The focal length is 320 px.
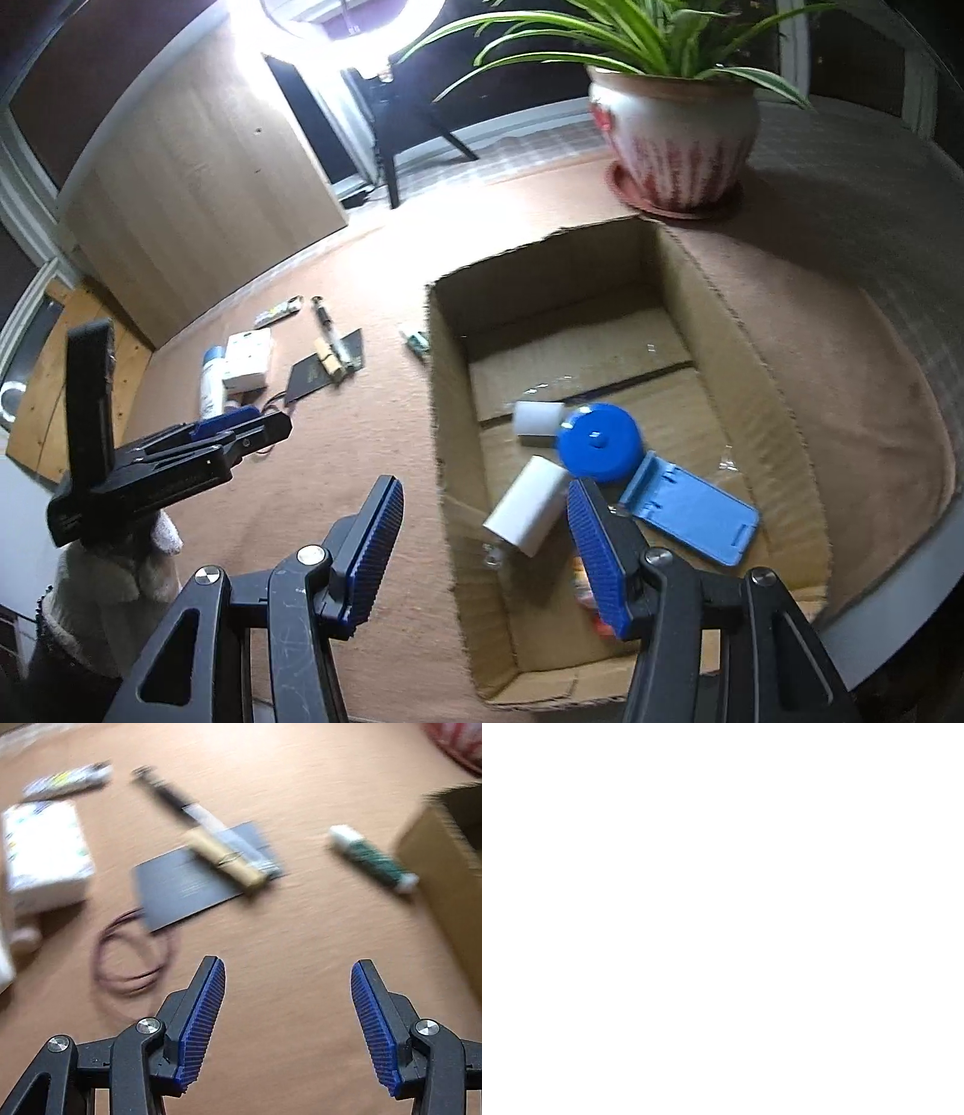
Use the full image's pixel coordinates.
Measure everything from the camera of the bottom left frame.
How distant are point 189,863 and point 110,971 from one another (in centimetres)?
8.9

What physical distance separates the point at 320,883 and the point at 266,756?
13.6cm

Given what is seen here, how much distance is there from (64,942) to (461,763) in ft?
1.546

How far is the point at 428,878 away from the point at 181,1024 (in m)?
0.200

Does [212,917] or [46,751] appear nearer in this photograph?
[212,917]

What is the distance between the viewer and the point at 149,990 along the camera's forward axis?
17.9cm

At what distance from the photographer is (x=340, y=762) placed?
0.892 ft

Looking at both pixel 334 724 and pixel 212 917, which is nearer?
pixel 212 917

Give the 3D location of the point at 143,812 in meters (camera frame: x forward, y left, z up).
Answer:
(0.227, 0.077, 0.078)

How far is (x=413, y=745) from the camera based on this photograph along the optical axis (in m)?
0.306

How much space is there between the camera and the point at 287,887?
21.3 cm

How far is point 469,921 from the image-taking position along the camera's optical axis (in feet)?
0.571

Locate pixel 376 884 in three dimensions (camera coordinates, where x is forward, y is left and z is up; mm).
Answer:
(219, -99, 24)

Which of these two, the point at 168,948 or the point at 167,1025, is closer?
the point at 167,1025

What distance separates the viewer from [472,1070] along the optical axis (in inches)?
2.29

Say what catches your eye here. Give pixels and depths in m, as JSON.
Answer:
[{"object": "table", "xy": [312, 775], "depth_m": 0.259}]

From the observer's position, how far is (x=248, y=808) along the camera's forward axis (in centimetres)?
23.6

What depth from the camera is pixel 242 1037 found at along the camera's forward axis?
17.3 cm
